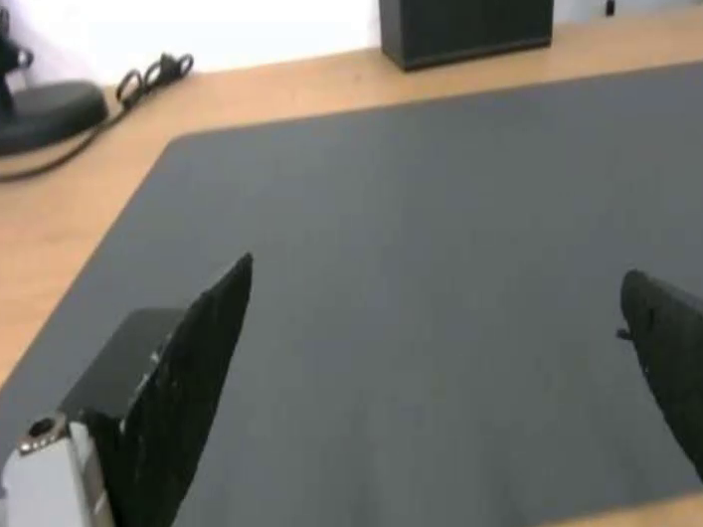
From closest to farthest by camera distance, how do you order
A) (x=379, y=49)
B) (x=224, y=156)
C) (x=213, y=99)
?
(x=224, y=156)
(x=213, y=99)
(x=379, y=49)

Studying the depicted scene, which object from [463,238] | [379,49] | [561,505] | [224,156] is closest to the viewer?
[561,505]

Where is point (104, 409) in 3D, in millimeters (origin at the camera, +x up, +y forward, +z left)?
(-18, 82, 40)

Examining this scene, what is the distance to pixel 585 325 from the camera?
0.710ft

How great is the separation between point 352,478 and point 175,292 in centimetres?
14.5

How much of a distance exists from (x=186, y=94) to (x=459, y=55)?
1.038ft

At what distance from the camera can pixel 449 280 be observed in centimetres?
25.2

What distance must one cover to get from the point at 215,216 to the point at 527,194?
207mm

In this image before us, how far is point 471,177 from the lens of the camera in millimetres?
333

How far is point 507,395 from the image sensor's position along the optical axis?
195mm

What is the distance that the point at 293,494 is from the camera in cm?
17.7

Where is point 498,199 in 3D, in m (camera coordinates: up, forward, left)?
(0.031, 0.308, -0.094)

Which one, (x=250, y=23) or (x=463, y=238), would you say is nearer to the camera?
(x=463, y=238)

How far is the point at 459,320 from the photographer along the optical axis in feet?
0.76

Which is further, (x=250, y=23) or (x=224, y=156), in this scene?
(x=250, y=23)

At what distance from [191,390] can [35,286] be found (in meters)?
0.25

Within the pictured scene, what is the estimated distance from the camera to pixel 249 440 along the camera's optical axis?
19.7 cm

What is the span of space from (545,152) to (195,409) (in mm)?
312

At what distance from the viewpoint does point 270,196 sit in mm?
348

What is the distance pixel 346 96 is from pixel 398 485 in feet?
1.25

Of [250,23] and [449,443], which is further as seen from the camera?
[250,23]

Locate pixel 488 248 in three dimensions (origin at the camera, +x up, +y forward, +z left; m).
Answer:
(0.007, 0.269, -0.077)

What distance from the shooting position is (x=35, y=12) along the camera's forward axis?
2.086 feet
